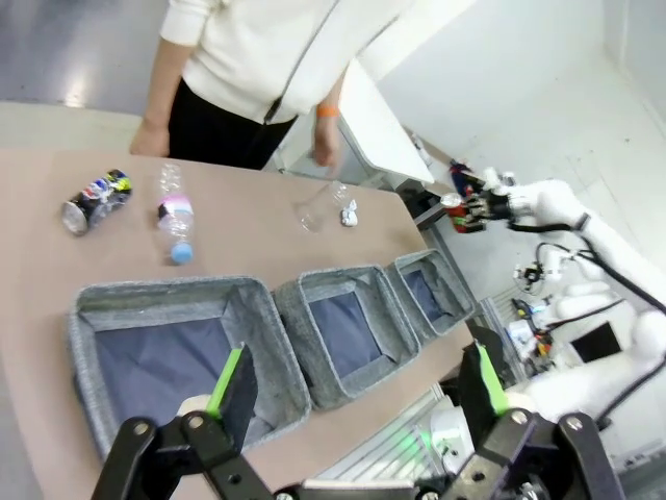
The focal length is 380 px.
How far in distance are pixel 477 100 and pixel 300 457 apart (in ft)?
10.48

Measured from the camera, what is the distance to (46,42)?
1.32 meters

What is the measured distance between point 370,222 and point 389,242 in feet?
0.27

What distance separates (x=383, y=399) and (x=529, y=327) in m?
1.57

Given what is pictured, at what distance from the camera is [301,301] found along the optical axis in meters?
0.59

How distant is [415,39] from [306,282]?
2.12 metres

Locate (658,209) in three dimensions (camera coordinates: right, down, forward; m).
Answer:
(2.845, -0.402, 2.461)

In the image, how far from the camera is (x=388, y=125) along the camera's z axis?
1.72m

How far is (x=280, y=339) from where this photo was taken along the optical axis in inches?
20.52

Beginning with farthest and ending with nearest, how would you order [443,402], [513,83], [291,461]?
1. [513,83]
2. [443,402]
3. [291,461]

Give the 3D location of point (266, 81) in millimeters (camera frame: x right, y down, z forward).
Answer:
(-146, -359, 719)

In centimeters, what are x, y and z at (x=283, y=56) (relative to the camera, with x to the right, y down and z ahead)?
(-10.8, -39.8, 68.3)

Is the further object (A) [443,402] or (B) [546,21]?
(B) [546,21]

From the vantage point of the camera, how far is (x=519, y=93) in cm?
304.5

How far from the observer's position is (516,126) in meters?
3.32

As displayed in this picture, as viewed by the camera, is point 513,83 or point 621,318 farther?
point 513,83

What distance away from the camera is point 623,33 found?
2107mm

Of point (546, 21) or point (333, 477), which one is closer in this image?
point (333, 477)

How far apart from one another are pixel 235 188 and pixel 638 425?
3.85m

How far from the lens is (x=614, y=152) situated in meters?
2.71

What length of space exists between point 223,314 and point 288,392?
6.08 inches

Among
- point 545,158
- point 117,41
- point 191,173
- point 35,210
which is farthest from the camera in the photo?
point 545,158

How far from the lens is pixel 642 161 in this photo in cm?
252.4
